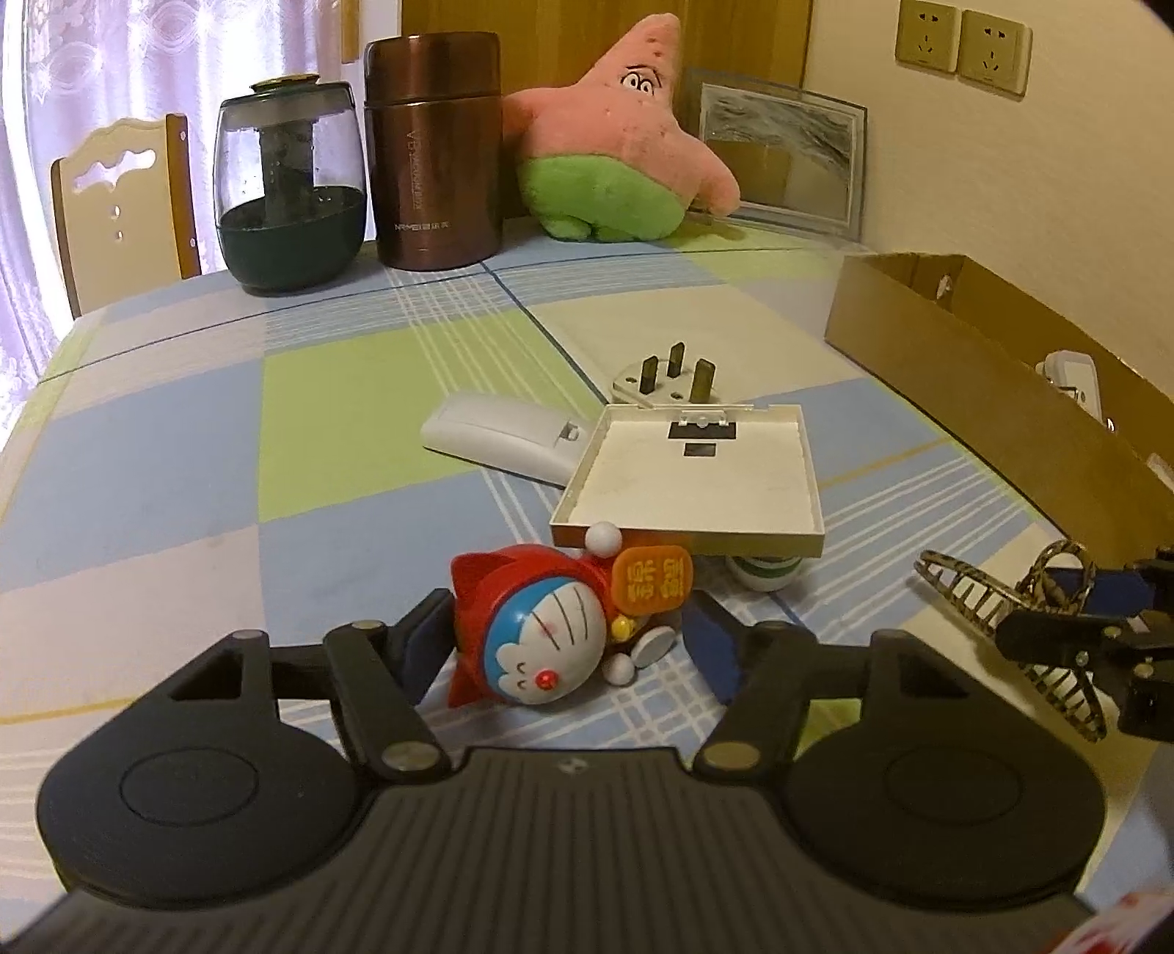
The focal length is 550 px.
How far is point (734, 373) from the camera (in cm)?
31.0
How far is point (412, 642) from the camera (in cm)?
11.2
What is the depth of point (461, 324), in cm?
34.2
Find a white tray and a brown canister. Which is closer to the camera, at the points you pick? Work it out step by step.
White tray: at (752, 498), depth ≈ 17.4 cm
Brown canister: at (434, 87), depth ≈ 32.6 cm
Compare the depths: 17.4 < 32.6
Closer to the camera: white tray
